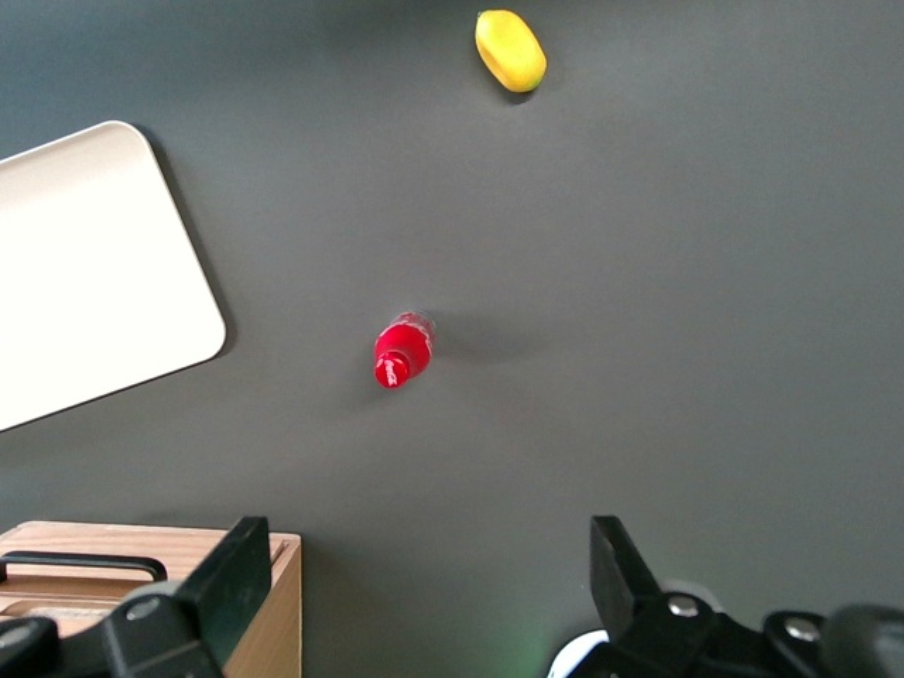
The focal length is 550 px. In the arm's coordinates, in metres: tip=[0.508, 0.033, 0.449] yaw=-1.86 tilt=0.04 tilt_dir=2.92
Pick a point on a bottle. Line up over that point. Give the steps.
Bottle: pixel (403, 349)
Where the gripper would land: (450, 319)
Offset right in the image ≈ -0.039 m
Offset up in the image ≈ -0.007 m
Image right, in the arm's axes = (cos(yaw), sin(yaw)) = (cos(-1.86), sin(-1.86)) = (-0.285, -0.958)
Image up, in the arm's axes = (-sin(yaw), cos(yaw)) = (0.958, -0.285)
Move = offset right * image right + offset up * image up = -0.039 * (-0.285, -0.958) + (-0.007) * (0.958, -0.285) = (0.004, 0.039) m
New position = tip + move = (0.508, 0.033) + (0.004, 0.039) = (0.512, 0.072) m
Length of the move = sqrt(0.004^2 + 0.039^2) = 0.039 m
Lined up before moving (within 0.02 m)? 0.039 >= 0.02, so no
